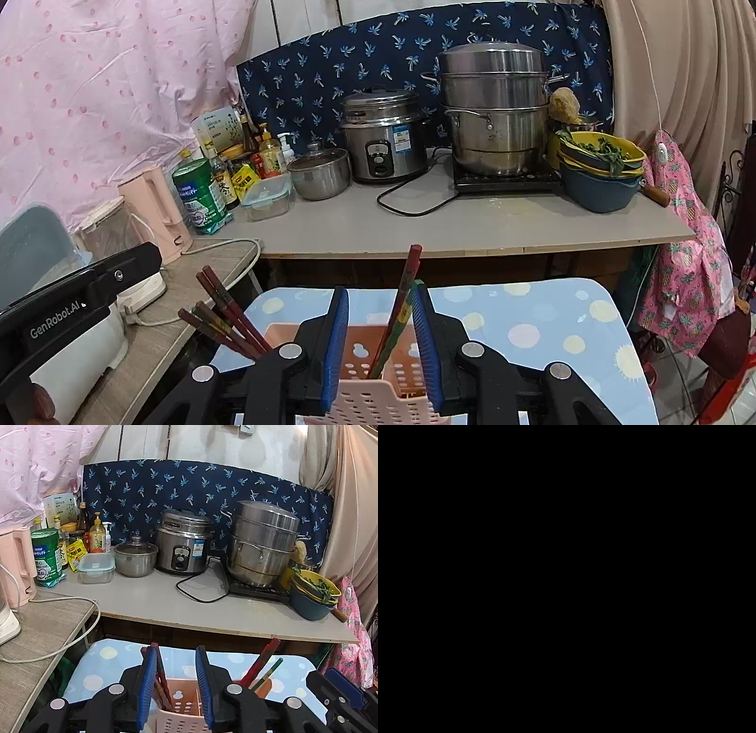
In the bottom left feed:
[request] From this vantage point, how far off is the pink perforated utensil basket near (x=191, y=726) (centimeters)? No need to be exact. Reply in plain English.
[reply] The z-distance from the camera to the pink perforated utensil basket near (x=191, y=726) is 23 cm.
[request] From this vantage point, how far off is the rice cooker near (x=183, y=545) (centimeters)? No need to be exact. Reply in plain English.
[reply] The z-distance from the camera to the rice cooker near (x=183, y=545) is 79 cm.
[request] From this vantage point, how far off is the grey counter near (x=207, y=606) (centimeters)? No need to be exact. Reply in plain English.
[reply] The z-distance from the camera to the grey counter near (x=207, y=606) is 68 cm.
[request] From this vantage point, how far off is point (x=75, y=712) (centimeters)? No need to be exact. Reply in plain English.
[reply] The z-distance from the camera to point (x=75, y=712) is 6 cm.
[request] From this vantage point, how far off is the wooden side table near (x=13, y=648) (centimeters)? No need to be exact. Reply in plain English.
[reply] The z-distance from the camera to the wooden side table near (x=13, y=648) is 31 cm.
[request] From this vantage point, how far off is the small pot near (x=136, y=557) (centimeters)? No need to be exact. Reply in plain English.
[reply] The z-distance from the camera to the small pot near (x=136, y=557) is 76 cm.
